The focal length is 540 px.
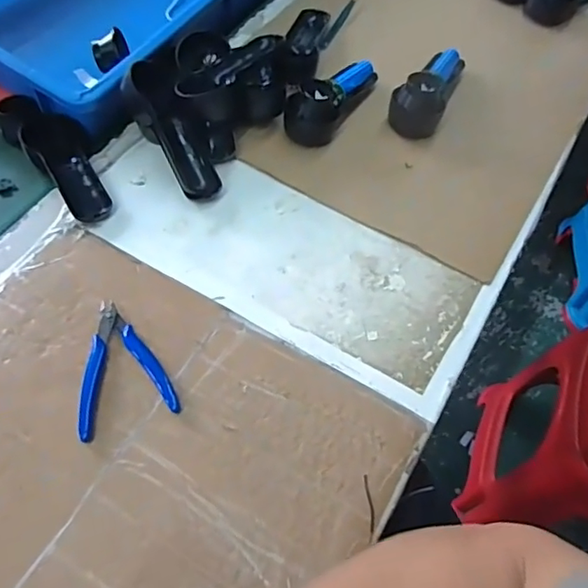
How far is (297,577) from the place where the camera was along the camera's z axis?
38.4 centimetres

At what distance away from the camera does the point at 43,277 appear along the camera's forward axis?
512 millimetres

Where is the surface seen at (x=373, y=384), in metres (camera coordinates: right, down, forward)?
(0.068, 0.078, 0.466)

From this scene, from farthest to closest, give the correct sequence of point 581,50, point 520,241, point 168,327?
point 581,50 > point 520,241 > point 168,327

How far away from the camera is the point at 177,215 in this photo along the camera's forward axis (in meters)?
0.558

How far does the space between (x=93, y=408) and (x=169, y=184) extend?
0.822 feet

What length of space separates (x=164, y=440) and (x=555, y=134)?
55.2cm

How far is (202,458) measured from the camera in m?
0.427

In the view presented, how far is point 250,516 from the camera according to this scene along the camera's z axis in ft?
1.326

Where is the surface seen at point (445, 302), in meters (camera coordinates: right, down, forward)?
(0.143, 0.008, 0.511)

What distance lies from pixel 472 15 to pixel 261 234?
479 mm

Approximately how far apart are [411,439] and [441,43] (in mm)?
534

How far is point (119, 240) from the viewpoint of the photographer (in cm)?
53.8

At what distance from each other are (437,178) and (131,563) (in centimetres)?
47.1

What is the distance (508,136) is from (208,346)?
0.433 m

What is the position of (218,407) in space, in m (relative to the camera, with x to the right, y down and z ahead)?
(-0.062, 0.094, 0.448)

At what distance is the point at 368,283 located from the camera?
521 millimetres

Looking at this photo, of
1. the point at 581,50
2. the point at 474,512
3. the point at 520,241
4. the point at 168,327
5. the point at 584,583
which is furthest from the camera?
the point at 474,512

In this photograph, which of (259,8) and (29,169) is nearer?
(29,169)

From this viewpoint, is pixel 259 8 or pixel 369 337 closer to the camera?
pixel 369 337

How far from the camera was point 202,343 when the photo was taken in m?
0.482

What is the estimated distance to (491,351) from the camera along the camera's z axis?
1326 millimetres
